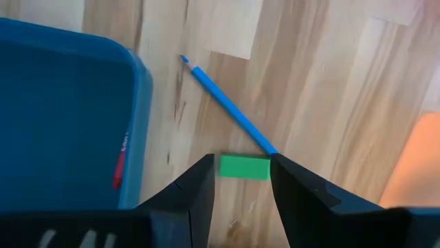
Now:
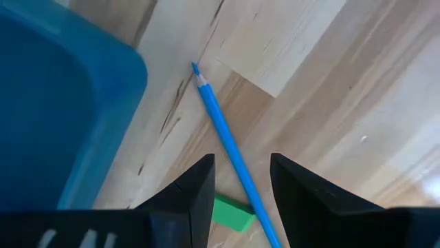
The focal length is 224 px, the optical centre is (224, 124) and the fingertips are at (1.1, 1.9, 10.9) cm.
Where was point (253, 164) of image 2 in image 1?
[254, 117]
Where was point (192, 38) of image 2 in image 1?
[174, 38]
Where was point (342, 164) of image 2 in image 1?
[318, 92]
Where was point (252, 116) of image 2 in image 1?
[238, 80]
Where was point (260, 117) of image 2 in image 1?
[244, 77]
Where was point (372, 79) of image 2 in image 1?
[309, 21]
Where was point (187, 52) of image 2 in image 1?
[174, 49]
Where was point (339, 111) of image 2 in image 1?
[297, 53]
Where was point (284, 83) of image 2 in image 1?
[250, 47]
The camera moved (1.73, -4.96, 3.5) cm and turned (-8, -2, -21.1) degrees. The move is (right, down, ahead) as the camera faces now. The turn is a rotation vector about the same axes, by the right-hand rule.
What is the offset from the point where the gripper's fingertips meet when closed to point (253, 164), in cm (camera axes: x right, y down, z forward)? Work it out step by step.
Same point in image 1: (254, 117)
Lens distortion: small
Corrected for the turn = (254, 117) rotated by (8, 2, 21.1) degrees = (268, 99)
Shift in y = 99 − 164 = -65 px
Pixels from centre = 99 − 124 = -25 px
Depth = (focal length × move down − pixels from centre × move ahead) / shift = (224 × (-4.96) − (-25) × 3.5) / (-65) = (-1111.04 − (-87.5)) / (-65) = -1023.54 / (-65) = 15.7 cm
Right of the camera = (x − centre x) × depth / focal length = (253 − 224) × 15.7 / 224 = 2.0 cm
Down from the camera = (y − centre y) × depth / focal length = (164 − 124) × 15.7 / 224 = 2.8 cm
From the fingertips = (right, down, depth) − fingertips = (2.0, 2.8, 15.7) − (1.1, 1.9, 10.9) = (0.9, 0.9, 4.8) cm
Would the fingertips close on that exact spot? no
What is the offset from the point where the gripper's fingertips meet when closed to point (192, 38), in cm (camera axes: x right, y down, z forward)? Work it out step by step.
Same point in image 1: (174, 38)
Lens distortion: small
Corrected for the turn = (174, 38) rotated by (8, 2, 21.1) degrees = (221, -11)
Shift in y = -11 − 38 = -49 px
Pixels from centre = -11 − 124 = -135 px
Depth = (focal length × move down − pixels from centre × move ahead) / shift = (224 × (-4.96) − (-135) × 3.5) / (-49) = (-1111.04 − (-472.5)) / (-49) = -638.54 / (-49) = 13.0 cm
Right of the camera = (x − centre x) × depth / focal length = (192 − 224) × 13.0 / 224 = -1.9 cm
Down from the camera = (y − centre y) × depth / focal length = (38 − 124) × 13.0 / 224 = -5.0 cm
From the fingertips = (right, down, depth) − fingertips = (-1.9, -5.0, 13.0) − (1.1, 1.9, 10.9) = (-3.0, -6.9, 2.1) cm
Would the fingertips close on that exact spot? no
